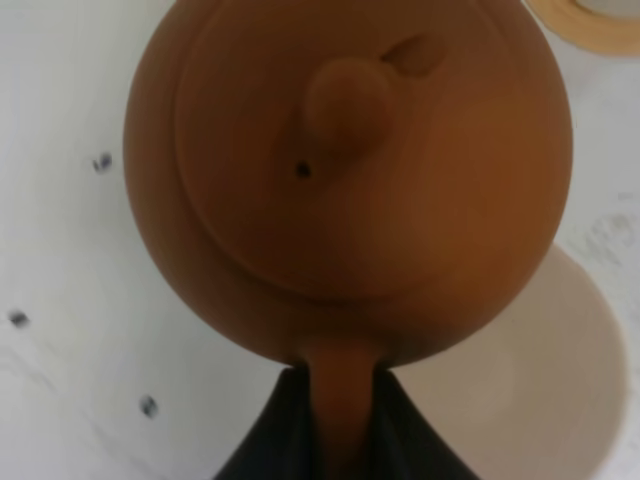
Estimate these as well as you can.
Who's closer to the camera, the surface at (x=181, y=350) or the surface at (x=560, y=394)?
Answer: The surface at (x=560, y=394).
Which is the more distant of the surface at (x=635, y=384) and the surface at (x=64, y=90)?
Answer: The surface at (x=64, y=90).
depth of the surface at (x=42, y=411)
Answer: 29 cm.
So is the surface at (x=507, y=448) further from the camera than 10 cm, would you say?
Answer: Yes.
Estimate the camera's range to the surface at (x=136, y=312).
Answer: 28 cm.
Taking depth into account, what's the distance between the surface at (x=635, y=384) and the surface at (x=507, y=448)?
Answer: 5 cm.
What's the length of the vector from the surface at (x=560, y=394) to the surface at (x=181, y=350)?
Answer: 16 cm.
